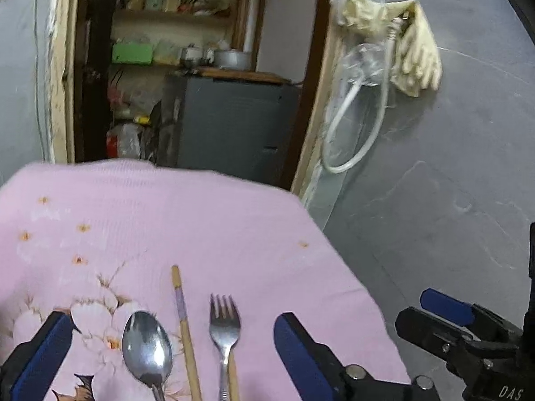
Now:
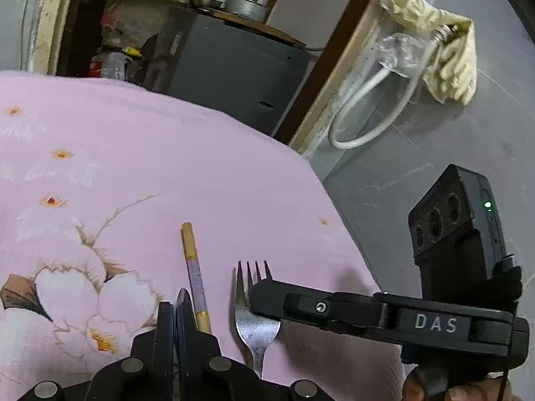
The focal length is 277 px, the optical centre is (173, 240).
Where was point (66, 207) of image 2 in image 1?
[89, 263]
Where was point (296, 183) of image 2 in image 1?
[278, 217]
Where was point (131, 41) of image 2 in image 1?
[140, 111]
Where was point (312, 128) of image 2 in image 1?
[310, 160]
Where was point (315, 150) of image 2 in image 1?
[318, 180]
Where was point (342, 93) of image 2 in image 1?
[328, 120]
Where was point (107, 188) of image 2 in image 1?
[117, 248]
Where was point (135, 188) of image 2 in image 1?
[137, 245]
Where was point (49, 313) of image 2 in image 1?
[79, 328]
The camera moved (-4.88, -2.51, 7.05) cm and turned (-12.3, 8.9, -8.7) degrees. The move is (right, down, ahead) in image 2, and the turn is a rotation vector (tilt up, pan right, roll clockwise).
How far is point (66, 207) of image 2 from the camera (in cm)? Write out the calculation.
In image 1: (89, 263)
Lens distortion: too large to triangulate
Depth by eye ≈ 17.1 cm
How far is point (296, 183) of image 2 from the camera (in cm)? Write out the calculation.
In image 1: (278, 217)
Lens distortion: too large to triangulate
Depth by eye ≈ 30.5 cm
